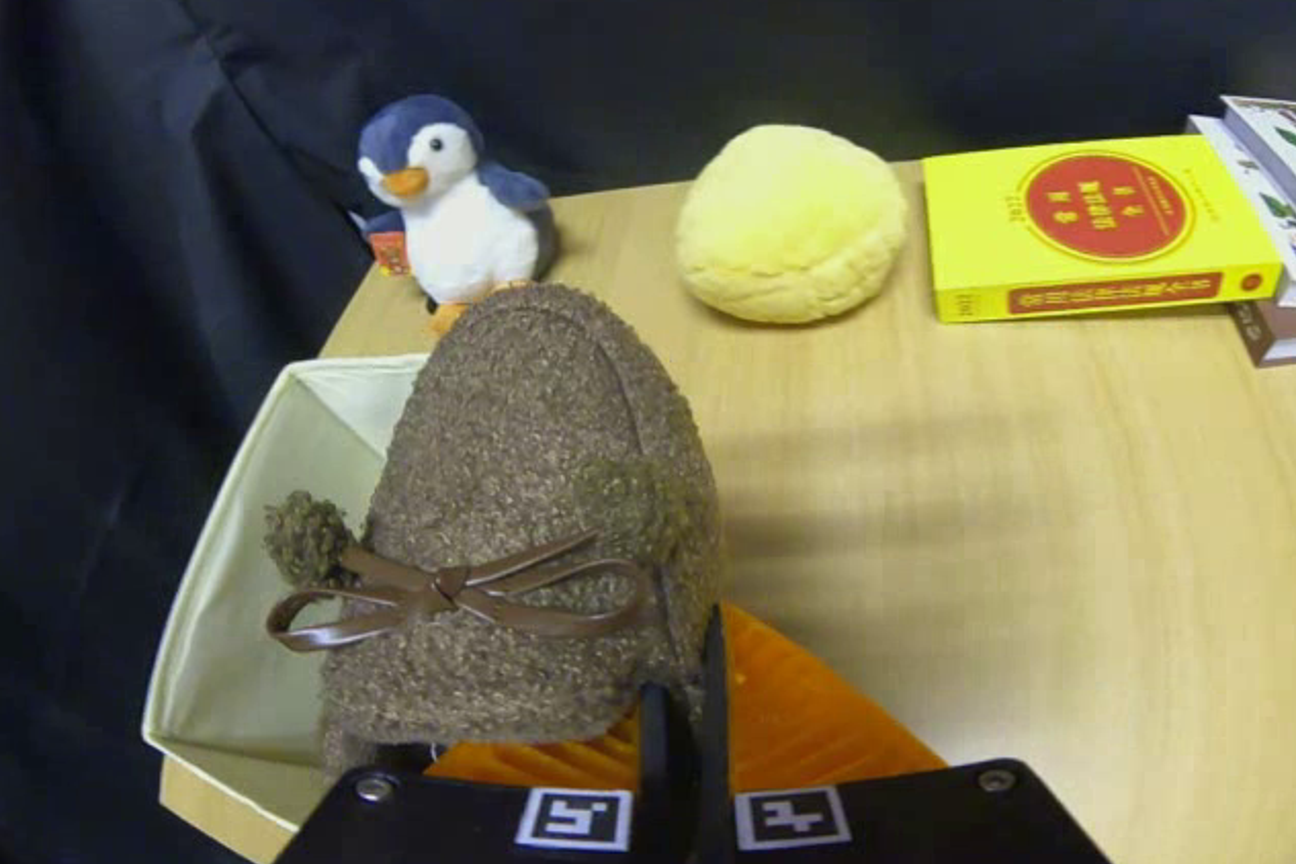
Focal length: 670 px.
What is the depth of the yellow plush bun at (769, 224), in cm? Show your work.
Real size ≈ 16.2 cm
Edges: (676, 224), (905, 224)
Size in pixels = 905 - 676 = 229 px
Distance = focal length · real size / size in pixels = 670 · 16.2 / 229 = 47.4 cm
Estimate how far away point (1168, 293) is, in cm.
39.2
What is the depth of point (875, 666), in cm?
32.3
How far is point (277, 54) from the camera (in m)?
0.699
